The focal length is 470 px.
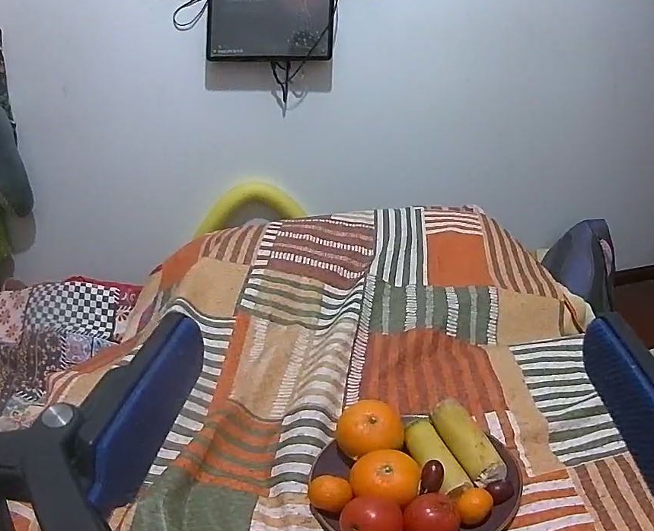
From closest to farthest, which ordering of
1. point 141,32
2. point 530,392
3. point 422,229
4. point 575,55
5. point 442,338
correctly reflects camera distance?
point 530,392 < point 442,338 < point 422,229 < point 141,32 < point 575,55

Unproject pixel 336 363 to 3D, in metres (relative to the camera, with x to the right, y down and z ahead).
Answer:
(0.009, 0.121, 0.571)

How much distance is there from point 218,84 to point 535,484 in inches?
55.61

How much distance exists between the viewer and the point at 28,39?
1262 millimetres

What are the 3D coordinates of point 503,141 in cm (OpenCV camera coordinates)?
(64.5, -44.8, 158.2)

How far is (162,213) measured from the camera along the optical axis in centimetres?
157.1

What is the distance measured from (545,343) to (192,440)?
0.472 meters

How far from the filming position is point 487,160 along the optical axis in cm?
160.8

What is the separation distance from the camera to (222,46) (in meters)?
1.290

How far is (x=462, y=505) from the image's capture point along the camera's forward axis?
1.147 ft

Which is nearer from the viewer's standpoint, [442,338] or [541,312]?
[442,338]

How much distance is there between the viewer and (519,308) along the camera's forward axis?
708 millimetres

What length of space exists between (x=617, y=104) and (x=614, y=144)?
174 mm

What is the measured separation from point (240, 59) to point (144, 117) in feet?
1.275

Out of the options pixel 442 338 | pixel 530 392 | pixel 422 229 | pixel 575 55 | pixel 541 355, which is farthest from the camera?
pixel 575 55

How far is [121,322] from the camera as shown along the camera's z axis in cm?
94.3

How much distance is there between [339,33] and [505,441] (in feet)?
4.369

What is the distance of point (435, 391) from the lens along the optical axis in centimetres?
54.0

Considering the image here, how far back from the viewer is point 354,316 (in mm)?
663

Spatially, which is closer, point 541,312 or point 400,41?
point 541,312

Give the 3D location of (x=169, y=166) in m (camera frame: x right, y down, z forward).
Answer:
(-0.543, -0.317, 1.506)

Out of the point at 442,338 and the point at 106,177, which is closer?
the point at 442,338

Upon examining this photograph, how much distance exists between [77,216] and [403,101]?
1248 millimetres
